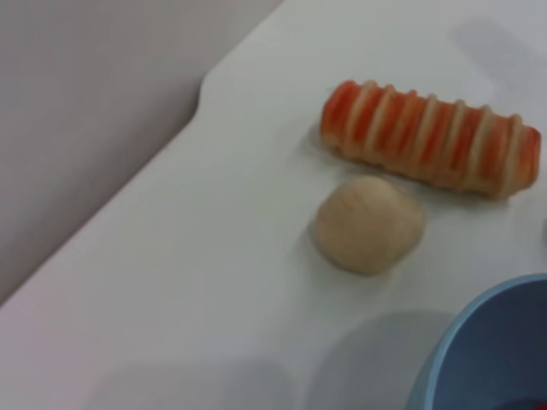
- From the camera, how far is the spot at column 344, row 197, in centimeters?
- 30 centimetres.
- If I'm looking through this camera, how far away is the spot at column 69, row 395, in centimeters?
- 28 centimetres.
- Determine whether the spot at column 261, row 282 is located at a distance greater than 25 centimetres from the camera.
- Yes.
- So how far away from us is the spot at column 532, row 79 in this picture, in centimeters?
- 42 centimetres.
